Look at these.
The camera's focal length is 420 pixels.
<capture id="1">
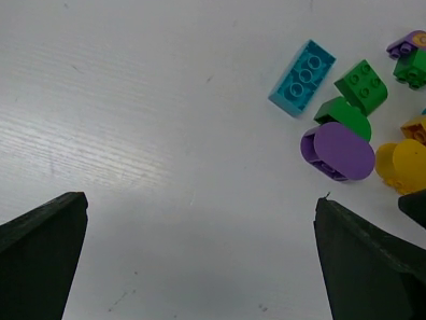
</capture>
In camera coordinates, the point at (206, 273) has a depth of 372 mm.
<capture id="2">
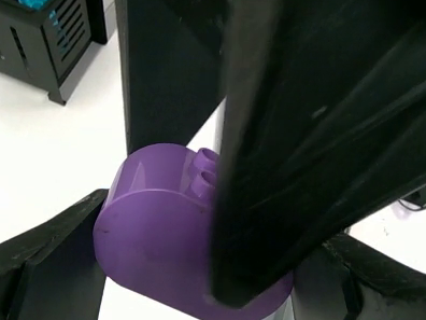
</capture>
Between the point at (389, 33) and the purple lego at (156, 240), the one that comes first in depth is the point at (389, 33).
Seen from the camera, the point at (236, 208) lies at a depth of 83 mm.
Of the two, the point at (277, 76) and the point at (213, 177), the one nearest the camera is the point at (277, 76).
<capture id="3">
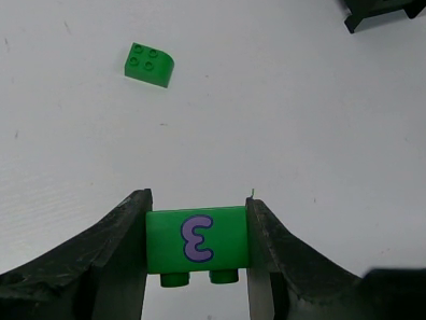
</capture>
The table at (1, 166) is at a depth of 395 mm.
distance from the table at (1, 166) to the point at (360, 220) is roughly 364 mm
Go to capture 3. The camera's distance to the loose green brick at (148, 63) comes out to 439 mm.
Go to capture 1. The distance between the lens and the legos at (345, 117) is 377 mm.
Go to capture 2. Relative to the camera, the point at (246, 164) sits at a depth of 77 mm.
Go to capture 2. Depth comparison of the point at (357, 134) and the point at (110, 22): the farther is the point at (110, 22).
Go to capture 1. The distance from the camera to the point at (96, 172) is 361 mm.
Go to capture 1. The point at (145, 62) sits 377 mm from the camera.
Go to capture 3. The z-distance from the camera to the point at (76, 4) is 468 mm.
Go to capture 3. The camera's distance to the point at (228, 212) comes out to 132 mm.
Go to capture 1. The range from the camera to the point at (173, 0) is 386 mm.
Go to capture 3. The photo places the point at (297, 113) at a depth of 477 mm.
